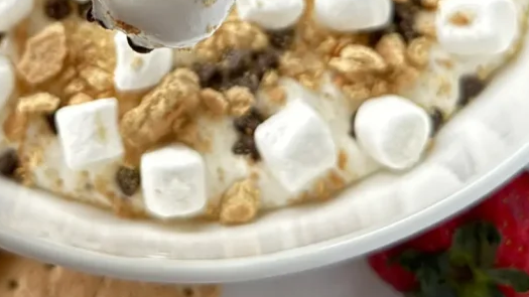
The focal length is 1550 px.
gripper aperture needed for the mini marshmallow at pixel (295, 145)?
(1) 5.0 centimeters
(2) 1.5 centimeters
(3) 9.2 centimeters
(4) 2.7 centimeters
2
How far does the camera sit from the mini marshmallow at pixel (295, 145)?
(1) 16.1 centimeters
(2) 31.4 centimeters
2
